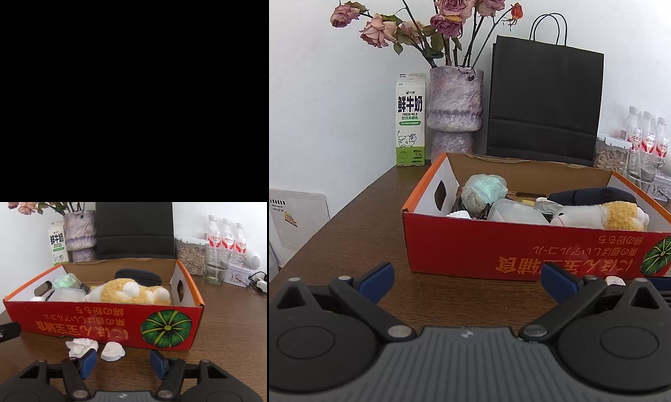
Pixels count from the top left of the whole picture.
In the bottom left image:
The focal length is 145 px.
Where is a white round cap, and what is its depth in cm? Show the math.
Location: (112, 351)
Opposite edges: (109, 361), (119, 343)
Span in the image = √((119 − 109)² + (361 − 343)²) = 21 px
True span ≈ 2.6 cm
Depth = focal length × true span ÷ span in the image = 145 × 2.6 ÷ 21 = 18.0 cm
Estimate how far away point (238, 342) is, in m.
0.171
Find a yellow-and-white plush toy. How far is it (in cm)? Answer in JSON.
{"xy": [133, 293], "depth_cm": 15.9}
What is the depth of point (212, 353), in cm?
16.4
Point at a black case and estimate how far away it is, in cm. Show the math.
Location: (138, 275)
Opposite edges: (116, 272), (162, 281)
Span in the image = √((162 − 116)² + (281 − 272)²) = 47 px
True span ≈ 6.8 cm
Depth = focal length × true span ÷ span in the image = 145 × 6.8 ÷ 47 = 21.0 cm
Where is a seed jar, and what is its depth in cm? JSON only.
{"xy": [191, 257], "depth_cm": 38.6}
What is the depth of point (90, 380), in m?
0.150
